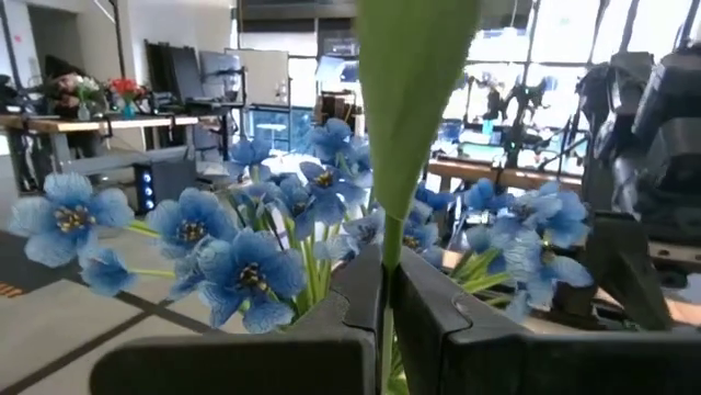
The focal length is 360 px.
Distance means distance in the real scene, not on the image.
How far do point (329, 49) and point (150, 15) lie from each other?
6.300 ft

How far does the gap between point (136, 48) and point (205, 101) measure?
872 mm

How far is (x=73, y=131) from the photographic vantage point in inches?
104.57

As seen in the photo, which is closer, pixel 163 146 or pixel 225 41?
pixel 163 146

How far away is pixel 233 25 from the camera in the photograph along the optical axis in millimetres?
4437

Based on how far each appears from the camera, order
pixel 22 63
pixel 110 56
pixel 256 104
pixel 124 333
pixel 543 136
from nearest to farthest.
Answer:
pixel 124 333
pixel 543 136
pixel 22 63
pixel 110 56
pixel 256 104

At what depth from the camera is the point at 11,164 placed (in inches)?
114.12

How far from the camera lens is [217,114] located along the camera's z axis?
12.688 ft

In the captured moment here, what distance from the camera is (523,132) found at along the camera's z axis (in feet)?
6.734

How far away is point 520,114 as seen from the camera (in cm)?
205.2

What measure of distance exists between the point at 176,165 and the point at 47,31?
193.9 cm

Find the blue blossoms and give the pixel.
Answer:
(236, 258)

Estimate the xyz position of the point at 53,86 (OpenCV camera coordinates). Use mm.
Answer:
(-2326, -886, 2711)

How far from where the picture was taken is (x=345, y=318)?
0.063m

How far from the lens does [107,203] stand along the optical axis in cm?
14.9

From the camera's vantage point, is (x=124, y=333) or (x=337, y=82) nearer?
(x=124, y=333)

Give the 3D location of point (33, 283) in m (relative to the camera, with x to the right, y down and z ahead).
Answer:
(-1.850, 0.476, 2.025)

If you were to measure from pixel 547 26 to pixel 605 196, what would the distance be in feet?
10.901
